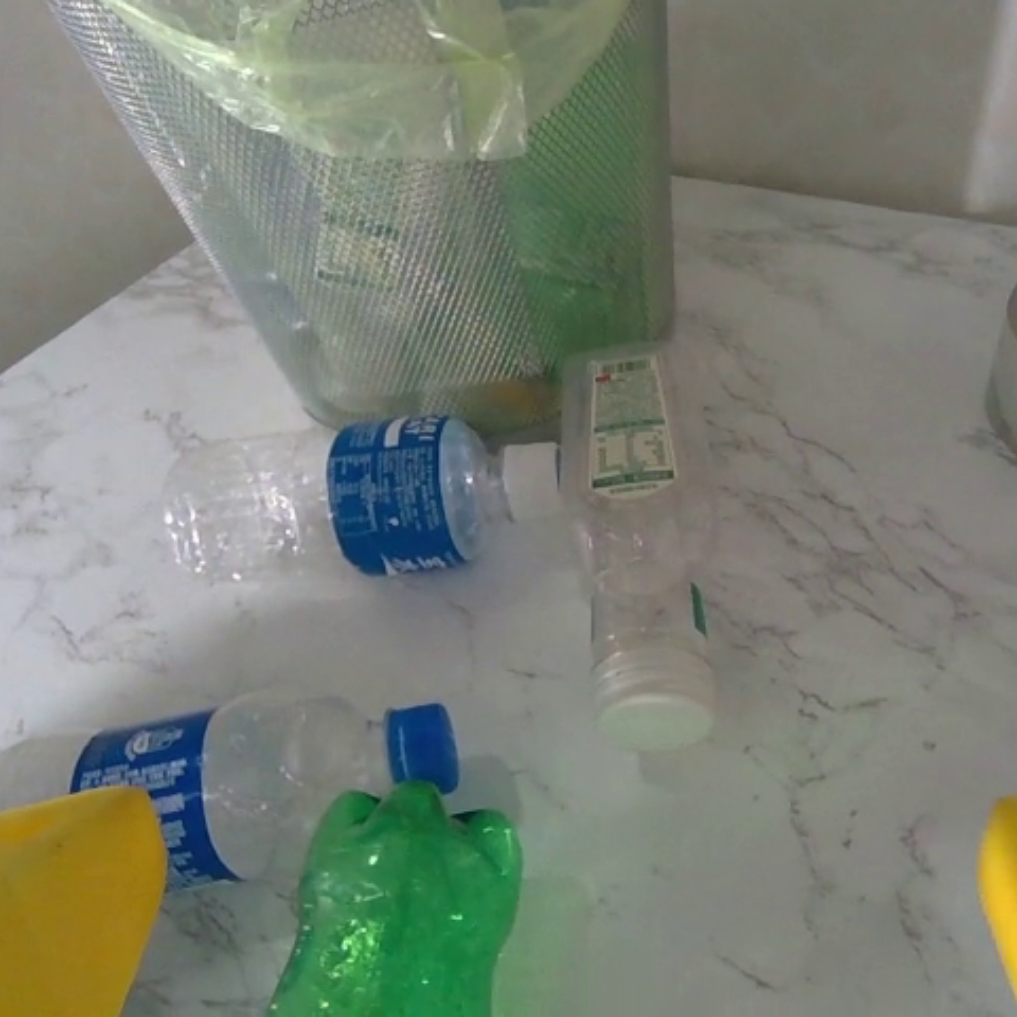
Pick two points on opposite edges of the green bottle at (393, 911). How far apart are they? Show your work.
True size: about 5.8 cm
Opposite edges: (299, 887), (505, 940)
Size in the image = sqrt((505 - 299)^2 + (940 - 887)^2) = 213 px
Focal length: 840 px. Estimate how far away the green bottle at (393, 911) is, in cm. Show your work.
Depth = focal length * true size / size in the image = 840 * 5.8 / 213 = 22.9 cm
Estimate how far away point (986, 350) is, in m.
0.39
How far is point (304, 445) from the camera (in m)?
0.34
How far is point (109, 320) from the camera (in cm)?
56.1
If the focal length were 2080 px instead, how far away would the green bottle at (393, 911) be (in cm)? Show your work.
Depth = focal length * true size / size in the image = 2080 * 5.8 / 213 = 56.6 cm
